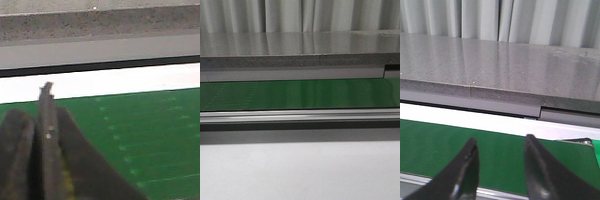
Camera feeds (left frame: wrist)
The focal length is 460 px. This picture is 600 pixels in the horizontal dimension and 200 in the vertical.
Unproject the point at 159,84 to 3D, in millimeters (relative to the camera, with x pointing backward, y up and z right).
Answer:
(-626, 21, 77)

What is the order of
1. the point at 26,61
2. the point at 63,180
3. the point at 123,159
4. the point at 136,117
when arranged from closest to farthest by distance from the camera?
1. the point at 63,180
2. the point at 123,159
3. the point at 136,117
4. the point at 26,61

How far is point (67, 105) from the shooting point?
0.453m

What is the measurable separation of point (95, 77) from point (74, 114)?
0.190m

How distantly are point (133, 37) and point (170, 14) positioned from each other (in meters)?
0.057

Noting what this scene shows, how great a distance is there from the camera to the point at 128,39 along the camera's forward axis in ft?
2.067

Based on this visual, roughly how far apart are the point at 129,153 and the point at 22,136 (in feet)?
1.002

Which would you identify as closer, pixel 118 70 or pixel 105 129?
pixel 105 129

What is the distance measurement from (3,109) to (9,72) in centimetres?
18.5

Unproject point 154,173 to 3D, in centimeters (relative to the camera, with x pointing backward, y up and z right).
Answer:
(-38.4, -5.6, 4.2)

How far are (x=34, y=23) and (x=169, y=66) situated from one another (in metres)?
0.208

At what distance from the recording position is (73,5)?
601mm

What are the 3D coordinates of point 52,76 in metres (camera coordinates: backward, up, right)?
(-0.613, 0.031, -0.062)

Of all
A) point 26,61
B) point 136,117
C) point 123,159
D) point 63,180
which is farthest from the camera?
point 26,61

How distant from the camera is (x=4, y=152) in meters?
0.093

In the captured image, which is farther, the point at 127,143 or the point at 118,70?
the point at 118,70

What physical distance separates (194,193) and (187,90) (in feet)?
0.470

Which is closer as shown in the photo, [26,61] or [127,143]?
[127,143]

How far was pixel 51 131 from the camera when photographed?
0.332ft

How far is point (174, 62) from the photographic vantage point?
0.675 m

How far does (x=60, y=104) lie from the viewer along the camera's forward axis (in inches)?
17.78

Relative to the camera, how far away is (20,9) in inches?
22.62

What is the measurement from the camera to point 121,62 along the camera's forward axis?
25.62 inches
